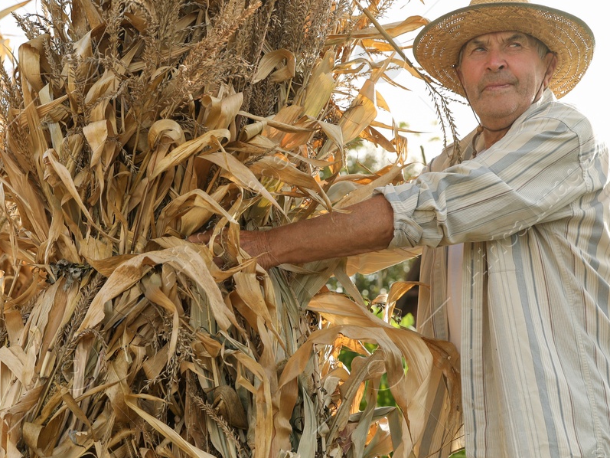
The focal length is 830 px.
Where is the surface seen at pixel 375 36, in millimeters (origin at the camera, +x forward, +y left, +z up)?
(1957, -163, 451)

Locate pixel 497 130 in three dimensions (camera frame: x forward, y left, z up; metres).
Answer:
(2.20, -0.49, 0.26)

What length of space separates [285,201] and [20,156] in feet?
1.90

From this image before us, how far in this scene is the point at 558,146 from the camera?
194 cm

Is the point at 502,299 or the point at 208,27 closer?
the point at 208,27

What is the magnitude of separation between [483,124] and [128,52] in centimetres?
98

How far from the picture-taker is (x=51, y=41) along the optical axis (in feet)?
5.65

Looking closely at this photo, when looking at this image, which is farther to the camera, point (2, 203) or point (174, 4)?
point (2, 203)

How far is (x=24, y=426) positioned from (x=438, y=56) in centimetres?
148

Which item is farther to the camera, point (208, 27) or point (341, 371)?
point (341, 371)

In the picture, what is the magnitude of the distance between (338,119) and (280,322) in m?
0.53

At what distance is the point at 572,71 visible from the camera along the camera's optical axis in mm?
2446

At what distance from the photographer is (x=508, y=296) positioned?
76.0 inches

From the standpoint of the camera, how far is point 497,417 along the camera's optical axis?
191 centimetres

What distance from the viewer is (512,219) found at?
1856mm

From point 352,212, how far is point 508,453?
2.07 ft

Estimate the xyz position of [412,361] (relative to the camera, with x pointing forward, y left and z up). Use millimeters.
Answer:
(1803, -225, -280)

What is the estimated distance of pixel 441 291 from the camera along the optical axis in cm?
219

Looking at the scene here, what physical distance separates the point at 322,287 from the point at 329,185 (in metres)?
0.23

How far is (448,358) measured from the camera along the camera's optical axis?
78.8 inches

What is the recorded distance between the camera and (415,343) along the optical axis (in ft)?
5.94
